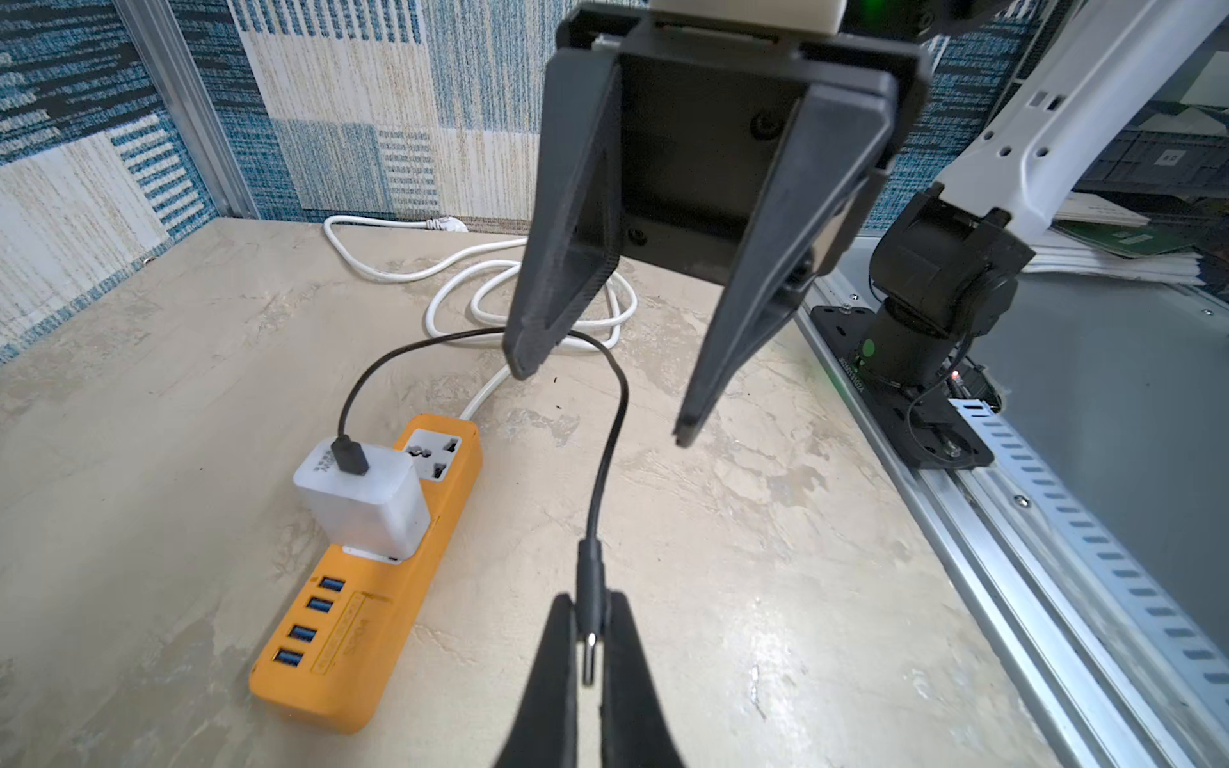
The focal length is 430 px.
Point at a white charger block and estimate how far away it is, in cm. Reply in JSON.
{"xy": [373, 516], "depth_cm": 20.2}
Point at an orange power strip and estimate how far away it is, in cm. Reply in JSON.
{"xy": [326, 662], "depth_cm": 19.2}
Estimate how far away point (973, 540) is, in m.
0.296
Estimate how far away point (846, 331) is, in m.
0.447
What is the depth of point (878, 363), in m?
0.383
